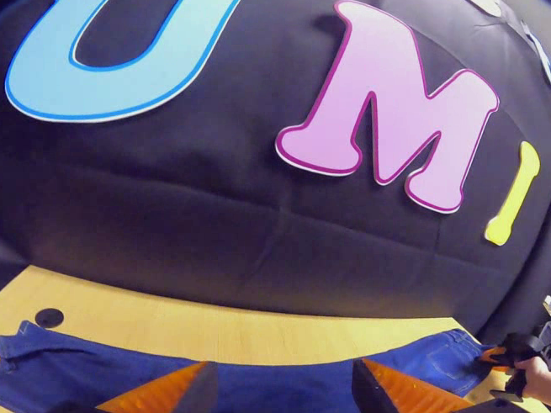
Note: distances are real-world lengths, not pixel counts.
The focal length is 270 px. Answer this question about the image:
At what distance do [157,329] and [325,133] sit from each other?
0.417 meters

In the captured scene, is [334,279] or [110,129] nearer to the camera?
[110,129]

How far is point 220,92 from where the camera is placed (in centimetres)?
28.1

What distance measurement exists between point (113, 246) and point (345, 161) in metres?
0.370

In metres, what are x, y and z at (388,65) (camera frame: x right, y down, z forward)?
(0.145, -0.222, 0.293)

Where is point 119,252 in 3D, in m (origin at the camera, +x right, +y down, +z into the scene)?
(-0.248, 0.074, 0.371)

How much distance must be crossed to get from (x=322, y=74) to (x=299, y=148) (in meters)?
0.113

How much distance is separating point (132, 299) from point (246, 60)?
464 mm

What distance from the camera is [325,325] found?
50.2 cm

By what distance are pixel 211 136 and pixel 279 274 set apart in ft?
0.906

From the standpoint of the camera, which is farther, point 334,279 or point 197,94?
point 334,279

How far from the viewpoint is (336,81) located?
29.7cm

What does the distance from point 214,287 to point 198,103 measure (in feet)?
1.095

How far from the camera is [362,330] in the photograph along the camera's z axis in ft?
1.667

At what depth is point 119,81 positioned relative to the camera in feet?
0.788

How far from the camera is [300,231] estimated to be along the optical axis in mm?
397

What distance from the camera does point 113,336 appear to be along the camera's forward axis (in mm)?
309

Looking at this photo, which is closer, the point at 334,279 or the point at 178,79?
the point at 178,79

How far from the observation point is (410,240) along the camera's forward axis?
437 millimetres

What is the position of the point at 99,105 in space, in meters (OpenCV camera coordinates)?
(-0.204, -0.144, 0.247)

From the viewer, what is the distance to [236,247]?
0.398 metres
